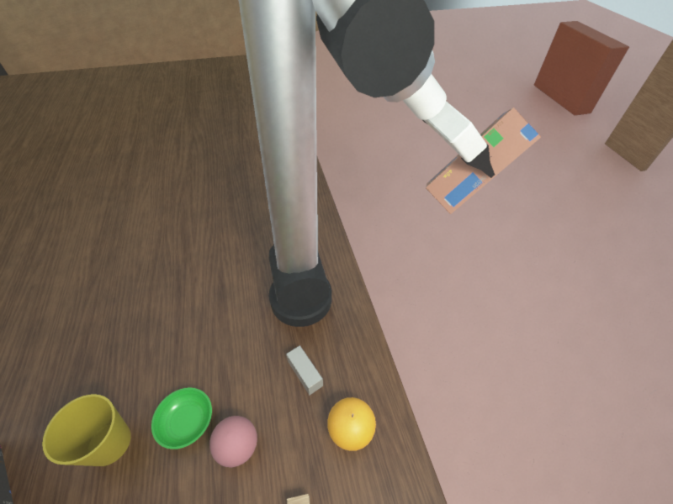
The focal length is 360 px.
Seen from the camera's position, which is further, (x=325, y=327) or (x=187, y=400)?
(x=325, y=327)

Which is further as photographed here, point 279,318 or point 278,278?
point 279,318

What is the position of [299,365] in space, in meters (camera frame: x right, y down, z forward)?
(-0.063, 0.191, 0.602)

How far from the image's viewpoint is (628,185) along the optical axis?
209.7 centimetres

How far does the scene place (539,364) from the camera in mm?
1376

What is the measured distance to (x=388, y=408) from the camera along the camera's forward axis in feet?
1.93

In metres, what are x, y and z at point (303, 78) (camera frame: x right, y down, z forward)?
(-0.034, -0.178, 0.367)

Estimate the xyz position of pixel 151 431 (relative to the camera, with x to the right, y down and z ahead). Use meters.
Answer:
(-0.278, 0.271, 0.542)

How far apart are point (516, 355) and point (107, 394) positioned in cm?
135.7

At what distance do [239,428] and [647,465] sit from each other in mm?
1380

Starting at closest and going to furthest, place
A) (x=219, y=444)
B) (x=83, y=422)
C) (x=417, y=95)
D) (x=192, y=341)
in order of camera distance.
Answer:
1. (x=417, y=95)
2. (x=219, y=444)
3. (x=83, y=422)
4. (x=192, y=341)

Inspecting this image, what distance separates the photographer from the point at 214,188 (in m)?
0.95

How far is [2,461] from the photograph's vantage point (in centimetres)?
53.1

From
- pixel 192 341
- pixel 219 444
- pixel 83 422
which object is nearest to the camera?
pixel 219 444

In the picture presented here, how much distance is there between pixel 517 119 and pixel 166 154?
3.054 ft

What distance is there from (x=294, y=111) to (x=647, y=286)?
1929mm

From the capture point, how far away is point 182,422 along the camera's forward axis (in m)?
0.57

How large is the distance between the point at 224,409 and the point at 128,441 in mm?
143

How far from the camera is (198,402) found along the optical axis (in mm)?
585

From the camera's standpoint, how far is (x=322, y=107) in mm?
2655

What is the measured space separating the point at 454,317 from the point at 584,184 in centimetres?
130.7

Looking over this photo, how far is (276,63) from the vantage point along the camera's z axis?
1.141 ft
